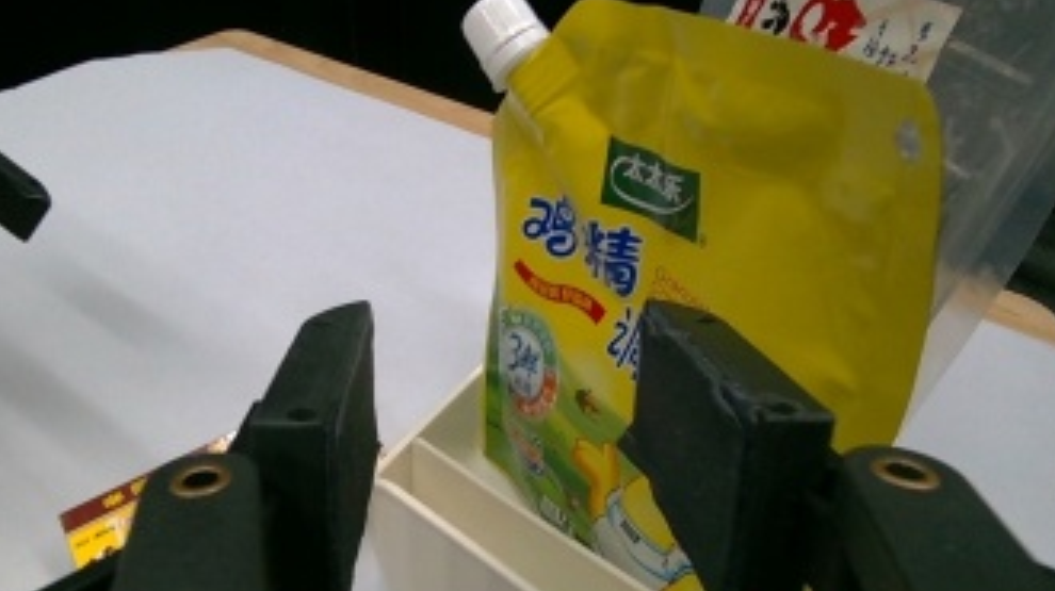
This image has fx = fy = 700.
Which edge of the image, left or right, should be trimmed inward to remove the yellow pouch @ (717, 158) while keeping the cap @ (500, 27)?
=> right
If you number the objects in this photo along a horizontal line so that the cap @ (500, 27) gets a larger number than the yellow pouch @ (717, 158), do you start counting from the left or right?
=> right
